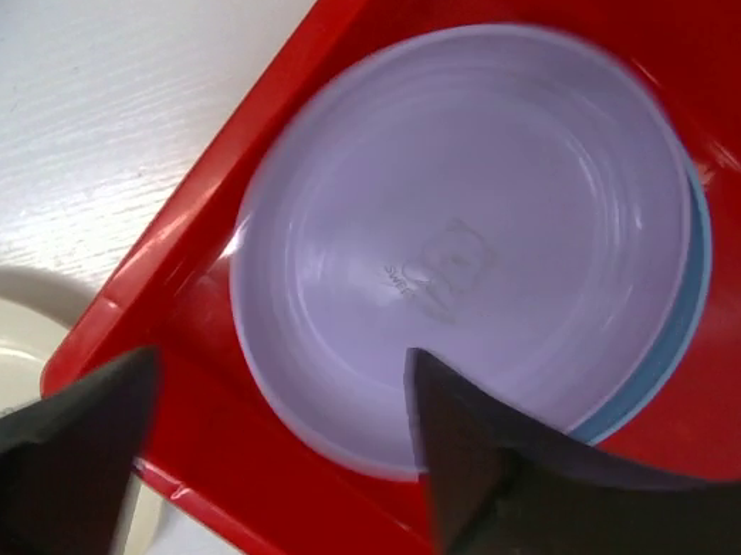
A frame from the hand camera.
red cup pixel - not in the image
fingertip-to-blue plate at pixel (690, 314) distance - 20.0 centimeters
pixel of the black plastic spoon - no black plastic spoon visible
